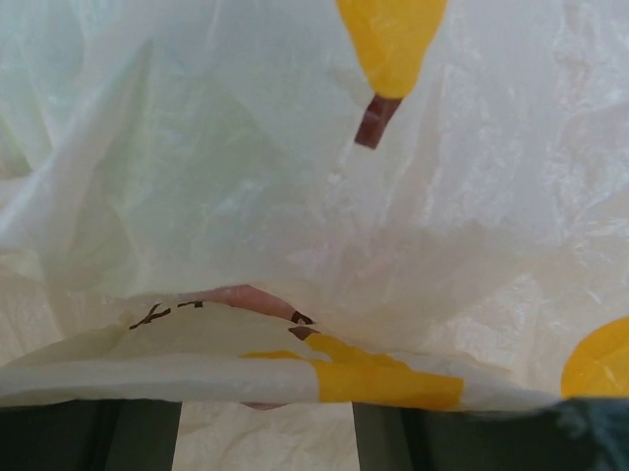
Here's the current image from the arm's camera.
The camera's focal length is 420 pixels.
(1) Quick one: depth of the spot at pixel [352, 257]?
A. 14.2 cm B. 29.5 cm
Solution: A
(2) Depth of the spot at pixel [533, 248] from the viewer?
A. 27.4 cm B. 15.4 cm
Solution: B
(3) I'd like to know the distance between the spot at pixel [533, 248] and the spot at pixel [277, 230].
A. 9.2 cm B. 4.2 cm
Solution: A
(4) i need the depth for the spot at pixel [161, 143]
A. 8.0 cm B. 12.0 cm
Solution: B
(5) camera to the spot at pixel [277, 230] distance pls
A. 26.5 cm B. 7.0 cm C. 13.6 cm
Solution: C
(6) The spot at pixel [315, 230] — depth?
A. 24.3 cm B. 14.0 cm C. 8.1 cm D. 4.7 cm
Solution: B
